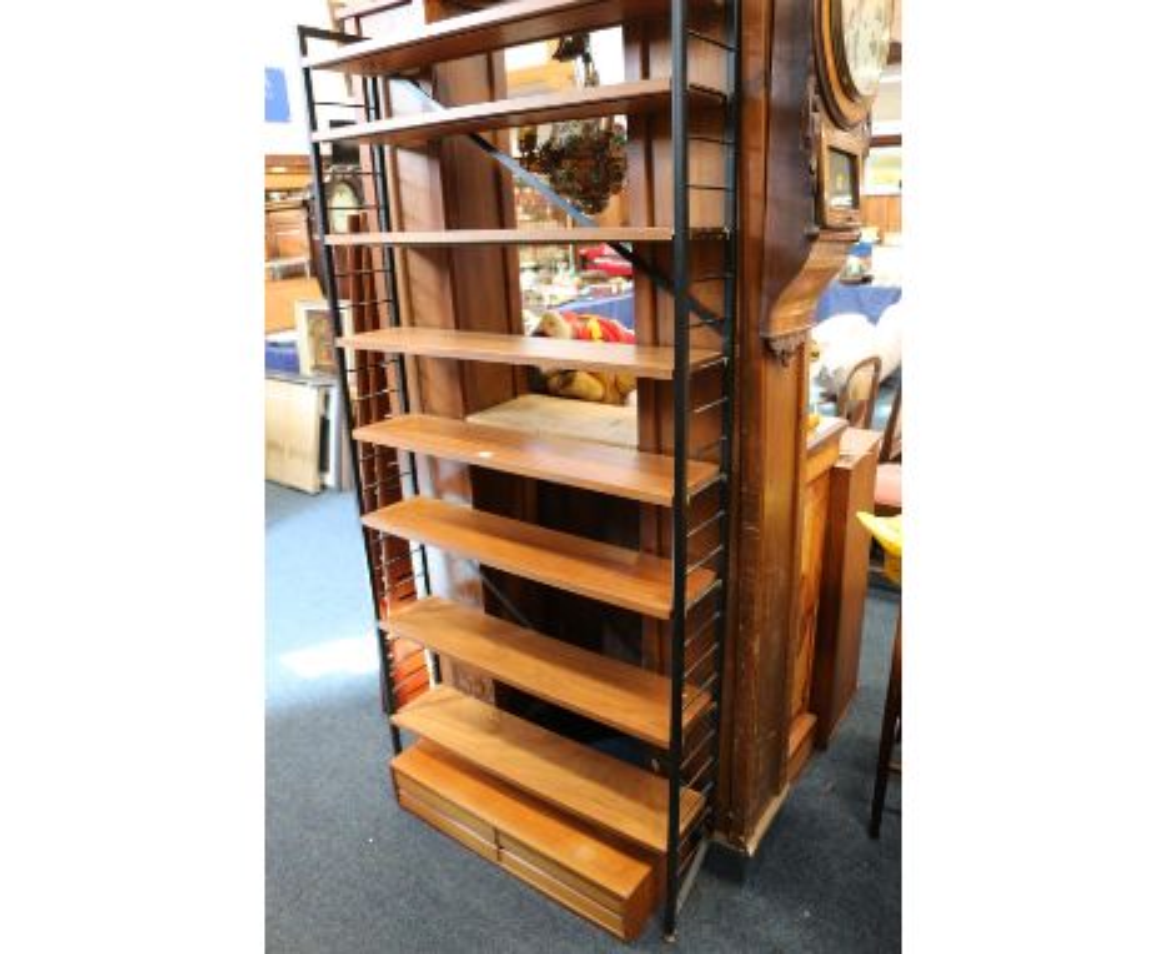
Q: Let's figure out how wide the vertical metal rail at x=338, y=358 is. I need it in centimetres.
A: 1.3 centimetres
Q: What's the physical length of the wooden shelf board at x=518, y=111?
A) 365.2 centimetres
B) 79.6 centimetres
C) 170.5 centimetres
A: B
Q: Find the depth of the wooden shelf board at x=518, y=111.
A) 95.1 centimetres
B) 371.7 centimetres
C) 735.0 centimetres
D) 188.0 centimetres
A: D
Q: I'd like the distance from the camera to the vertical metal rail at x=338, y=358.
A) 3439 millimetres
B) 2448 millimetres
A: B
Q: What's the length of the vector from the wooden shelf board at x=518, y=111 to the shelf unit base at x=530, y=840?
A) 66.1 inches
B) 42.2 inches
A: A
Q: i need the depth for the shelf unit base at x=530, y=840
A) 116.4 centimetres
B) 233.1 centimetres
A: B
